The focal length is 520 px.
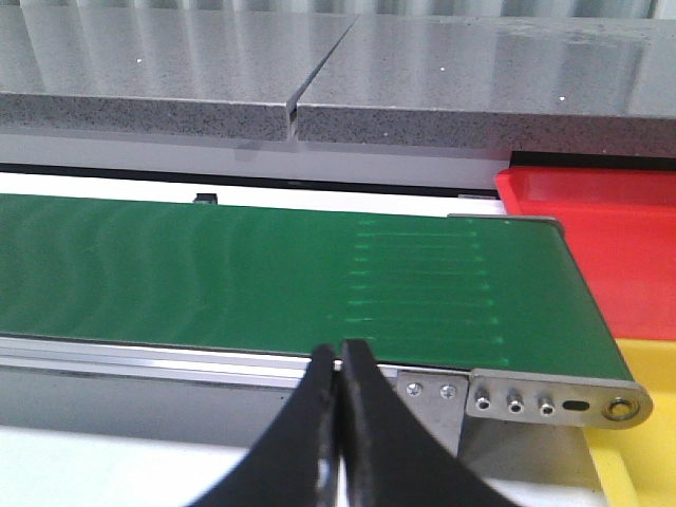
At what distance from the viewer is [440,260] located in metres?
0.324

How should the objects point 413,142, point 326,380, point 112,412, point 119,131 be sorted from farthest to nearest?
point 119,131 → point 413,142 → point 112,412 → point 326,380

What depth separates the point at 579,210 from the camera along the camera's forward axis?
51.8 cm

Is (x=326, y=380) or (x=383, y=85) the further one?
(x=383, y=85)

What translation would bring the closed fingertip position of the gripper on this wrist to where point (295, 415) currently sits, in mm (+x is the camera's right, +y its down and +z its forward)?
(-9, -4, -32)

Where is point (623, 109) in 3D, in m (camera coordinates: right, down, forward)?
(0.273, -0.124, 0.495)

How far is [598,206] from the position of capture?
0.519 metres

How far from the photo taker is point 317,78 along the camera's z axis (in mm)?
597

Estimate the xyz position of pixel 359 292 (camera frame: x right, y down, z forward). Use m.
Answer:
(0.014, 0.029, 0.297)

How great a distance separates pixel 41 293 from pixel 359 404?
271 mm

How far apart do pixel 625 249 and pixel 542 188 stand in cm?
9.9

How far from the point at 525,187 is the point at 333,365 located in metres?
0.473

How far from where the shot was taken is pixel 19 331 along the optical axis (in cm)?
27.1

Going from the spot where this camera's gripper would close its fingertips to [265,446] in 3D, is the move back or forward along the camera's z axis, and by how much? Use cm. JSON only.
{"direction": "back", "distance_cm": 4.1}

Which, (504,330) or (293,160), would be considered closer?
(504,330)

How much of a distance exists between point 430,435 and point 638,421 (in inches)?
8.48

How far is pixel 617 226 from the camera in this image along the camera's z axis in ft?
1.628

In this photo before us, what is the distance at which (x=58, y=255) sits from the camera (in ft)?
1.083

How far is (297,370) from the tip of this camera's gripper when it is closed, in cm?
14.4

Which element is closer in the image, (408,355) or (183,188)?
(408,355)

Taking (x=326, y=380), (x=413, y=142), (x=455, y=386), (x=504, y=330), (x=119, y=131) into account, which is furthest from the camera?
(x=119, y=131)

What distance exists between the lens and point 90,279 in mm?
308

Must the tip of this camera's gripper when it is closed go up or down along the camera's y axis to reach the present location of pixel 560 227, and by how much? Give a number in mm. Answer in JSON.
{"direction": "up", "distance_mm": 41}

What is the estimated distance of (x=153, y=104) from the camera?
20.87 inches

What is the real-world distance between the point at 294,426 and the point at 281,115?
464mm

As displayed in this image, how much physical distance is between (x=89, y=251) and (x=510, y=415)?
26.5cm

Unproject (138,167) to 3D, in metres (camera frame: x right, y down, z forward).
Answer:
(-0.221, -0.084, 0.591)
